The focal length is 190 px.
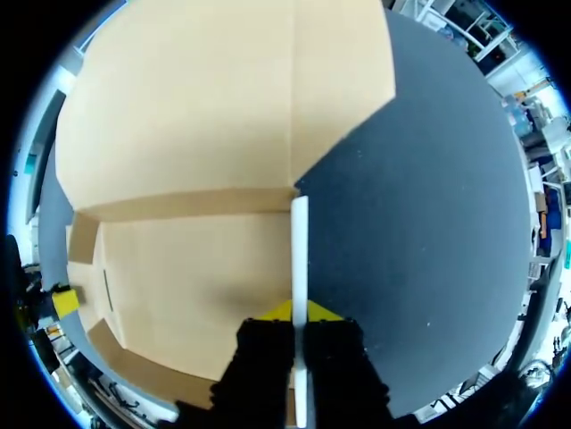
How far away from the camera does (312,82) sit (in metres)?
0.111

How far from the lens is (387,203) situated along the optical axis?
116mm

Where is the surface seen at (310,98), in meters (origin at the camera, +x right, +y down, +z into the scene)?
(0.008, -0.094, 0.111)

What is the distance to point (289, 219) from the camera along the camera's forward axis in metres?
0.112

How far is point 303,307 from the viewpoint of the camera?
0.078 metres

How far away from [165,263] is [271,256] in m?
0.080

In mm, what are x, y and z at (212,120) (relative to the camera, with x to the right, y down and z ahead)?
(-65, -82, 112)

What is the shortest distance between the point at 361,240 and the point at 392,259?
2.7 cm

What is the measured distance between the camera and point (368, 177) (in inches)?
4.54

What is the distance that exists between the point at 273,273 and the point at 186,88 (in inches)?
7.07

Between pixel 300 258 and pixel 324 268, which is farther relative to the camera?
pixel 324 268

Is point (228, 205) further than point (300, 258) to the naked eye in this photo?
Yes

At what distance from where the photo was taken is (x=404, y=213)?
0.381 feet

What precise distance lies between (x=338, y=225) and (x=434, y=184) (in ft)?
0.296

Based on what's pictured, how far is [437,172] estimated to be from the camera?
118 millimetres

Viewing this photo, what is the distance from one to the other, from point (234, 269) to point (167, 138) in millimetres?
118

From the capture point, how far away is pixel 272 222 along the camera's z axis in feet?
0.366

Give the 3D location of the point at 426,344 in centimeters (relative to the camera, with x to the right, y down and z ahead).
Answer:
(11.5, 10.4, 11.6)

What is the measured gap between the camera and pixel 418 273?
11.6 centimetres

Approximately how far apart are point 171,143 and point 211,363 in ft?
0.576

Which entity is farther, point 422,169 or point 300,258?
point 422,169
